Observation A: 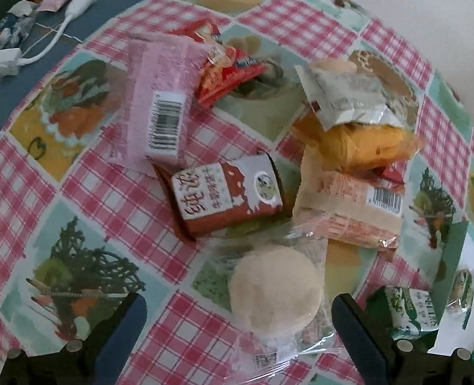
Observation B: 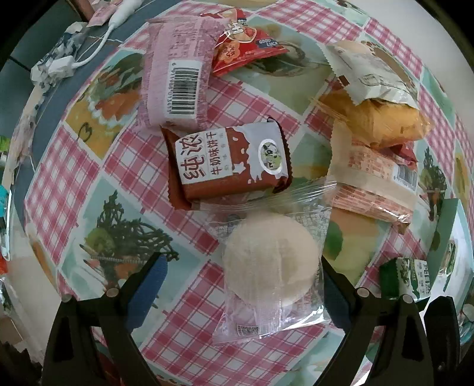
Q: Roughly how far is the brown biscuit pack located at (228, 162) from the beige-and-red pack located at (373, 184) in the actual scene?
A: 97 millimetres
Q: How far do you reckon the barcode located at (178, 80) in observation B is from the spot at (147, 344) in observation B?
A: 213 millimetres
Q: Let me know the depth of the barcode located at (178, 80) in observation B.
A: 91 millimetres
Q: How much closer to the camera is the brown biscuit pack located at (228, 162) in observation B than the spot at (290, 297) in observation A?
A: 21 millimetres
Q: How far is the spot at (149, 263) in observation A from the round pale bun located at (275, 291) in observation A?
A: 86 millimetres
